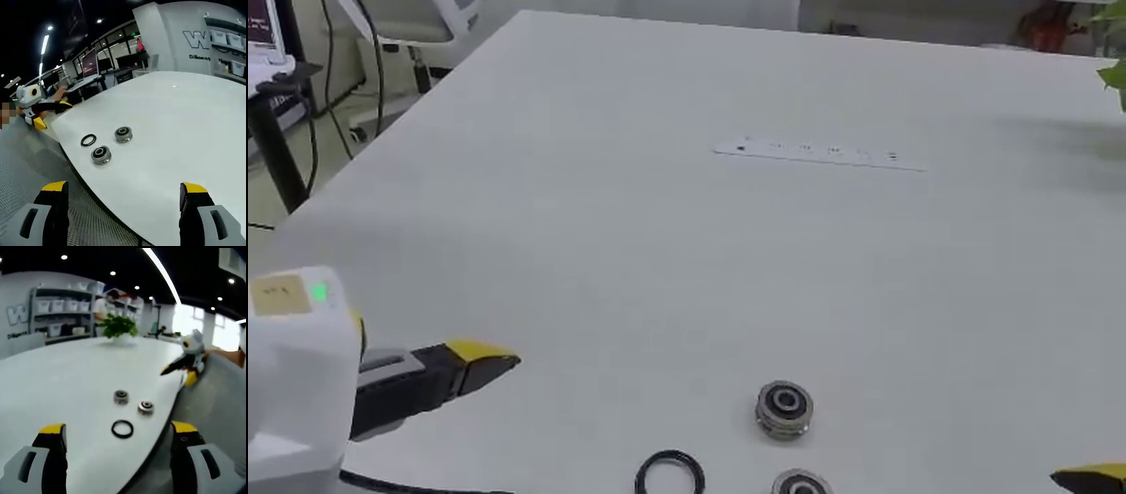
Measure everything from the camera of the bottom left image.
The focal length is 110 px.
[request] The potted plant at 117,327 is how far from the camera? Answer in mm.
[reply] 882 mm
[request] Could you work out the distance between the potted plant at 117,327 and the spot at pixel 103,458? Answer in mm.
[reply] 905 mm
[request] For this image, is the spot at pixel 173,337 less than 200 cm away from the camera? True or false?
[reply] false
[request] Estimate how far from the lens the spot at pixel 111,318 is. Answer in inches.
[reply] 36.6 in
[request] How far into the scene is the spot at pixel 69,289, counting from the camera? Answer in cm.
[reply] 162.1 cm
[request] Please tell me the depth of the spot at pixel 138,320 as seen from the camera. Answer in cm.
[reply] 434.1 cm
